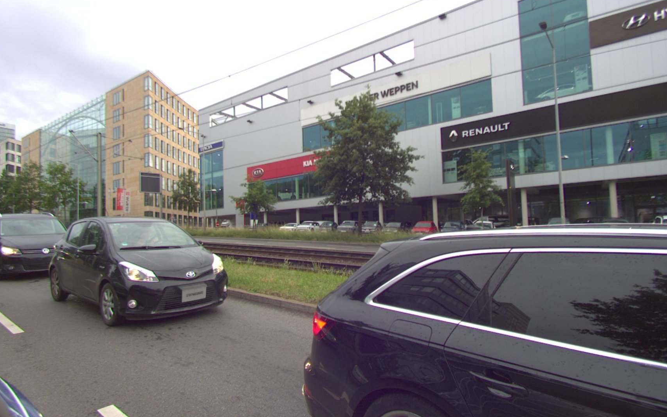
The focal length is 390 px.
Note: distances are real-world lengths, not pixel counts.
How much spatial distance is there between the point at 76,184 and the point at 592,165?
73.7 m

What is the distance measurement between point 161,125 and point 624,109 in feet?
239

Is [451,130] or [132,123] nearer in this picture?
[451,130]

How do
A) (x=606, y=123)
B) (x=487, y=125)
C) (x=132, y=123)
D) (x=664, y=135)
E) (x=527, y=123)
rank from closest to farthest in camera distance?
(x=664, y=135) → (x=606, y=123) → (x=527, y=123) → (x=487, y=125) → (x=132, y=123)

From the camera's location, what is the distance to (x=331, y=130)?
97.6ft

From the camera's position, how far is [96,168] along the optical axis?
102ft

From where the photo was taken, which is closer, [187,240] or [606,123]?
[187,240]

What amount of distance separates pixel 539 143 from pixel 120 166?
73.2 m

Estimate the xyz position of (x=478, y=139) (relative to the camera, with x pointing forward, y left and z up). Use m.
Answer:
(34.40, -12.71, 5.86)

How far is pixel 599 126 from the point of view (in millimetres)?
29095

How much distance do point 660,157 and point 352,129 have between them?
69.3 feet

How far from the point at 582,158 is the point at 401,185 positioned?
44.8 ft

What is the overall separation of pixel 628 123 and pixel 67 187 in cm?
7558

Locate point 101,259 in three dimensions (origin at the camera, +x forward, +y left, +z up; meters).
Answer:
(5.75, 3.45, -0.74)

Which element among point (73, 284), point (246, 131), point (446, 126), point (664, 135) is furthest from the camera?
point (246, 131)

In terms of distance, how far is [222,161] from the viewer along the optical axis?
189ft

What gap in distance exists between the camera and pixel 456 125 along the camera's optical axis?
3550 cm

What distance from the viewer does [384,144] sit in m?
27.3

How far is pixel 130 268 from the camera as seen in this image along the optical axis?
5.17 m

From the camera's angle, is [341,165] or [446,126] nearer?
[341,165]

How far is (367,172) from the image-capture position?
27960 mm

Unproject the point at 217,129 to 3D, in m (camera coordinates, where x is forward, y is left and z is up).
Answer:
(58.71, 17.61, 11.63)

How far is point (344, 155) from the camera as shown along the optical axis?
3111 cm
